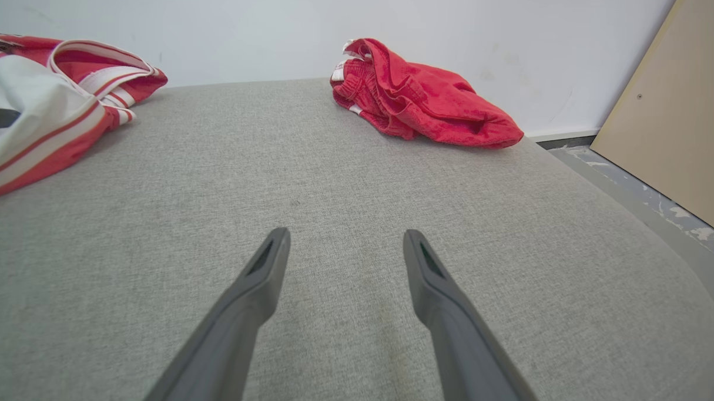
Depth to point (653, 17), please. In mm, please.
836
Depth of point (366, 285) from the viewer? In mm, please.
166
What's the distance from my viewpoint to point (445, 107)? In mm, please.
272
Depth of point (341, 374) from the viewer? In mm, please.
136
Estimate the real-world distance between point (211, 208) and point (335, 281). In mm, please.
96
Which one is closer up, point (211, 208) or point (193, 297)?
point (193, 297)
